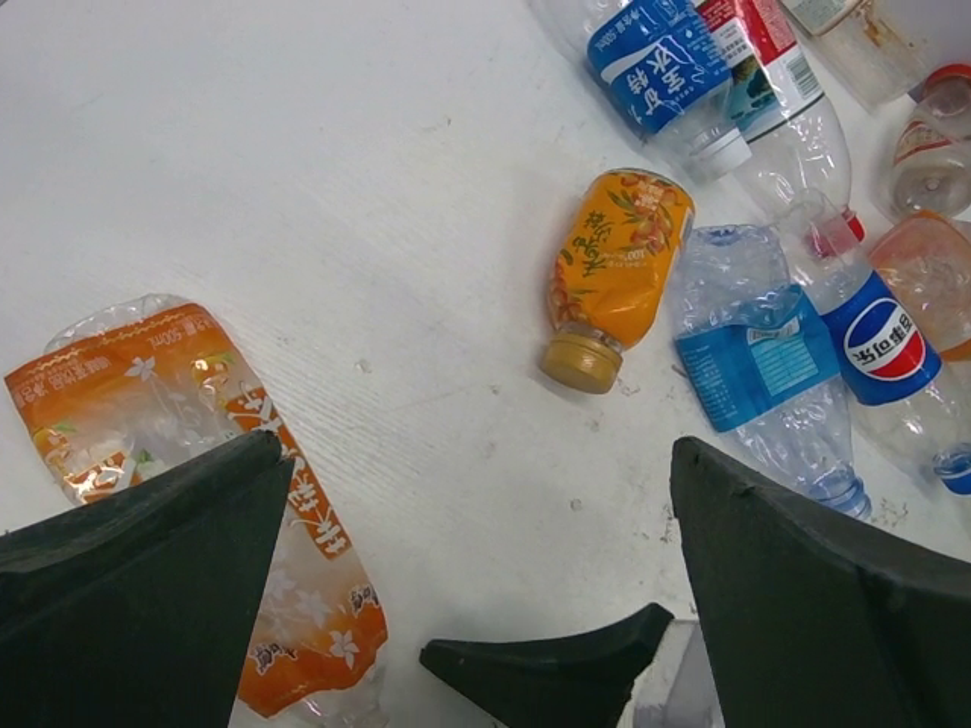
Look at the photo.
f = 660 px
Which edge of the photo, left or right, is the white cap at 716,160 farther from? Answer: left
One statement says the bottle at 753,342 is right of the image centre; another says it is left. Which should be accepted, the second or the first? Answer: the first
Measuring sideways from the bottle at 753,342, which edge of the frame, right or left, could a ruler reach only in the longest distance? Answer: left
Which side of the white cap at 716,160 would you tap to send it toward the middle of the picture, left or right? Answer: right
